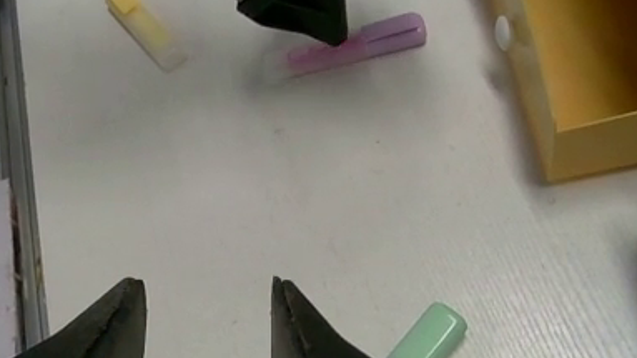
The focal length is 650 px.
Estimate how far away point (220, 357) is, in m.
0.416
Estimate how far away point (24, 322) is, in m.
0.480
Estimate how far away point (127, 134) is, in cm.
52.7
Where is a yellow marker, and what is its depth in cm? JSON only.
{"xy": [140, 22], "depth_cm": 56.4}
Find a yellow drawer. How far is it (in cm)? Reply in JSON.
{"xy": [594, 34], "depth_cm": 42.2}
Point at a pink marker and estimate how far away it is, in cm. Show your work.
Location: (398, 34)
Edges: (266, 67), (425, 27)
Apparent span = √((425 - 266)² + (67 - 27)²) = 164 px
Physical span ≈ 12.0 cm
Distance = focal length × physical span / apparent span = 650 × 12.0 / 164 = 47.6 cm
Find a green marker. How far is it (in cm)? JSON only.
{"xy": [439, 330], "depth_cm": 36.2}
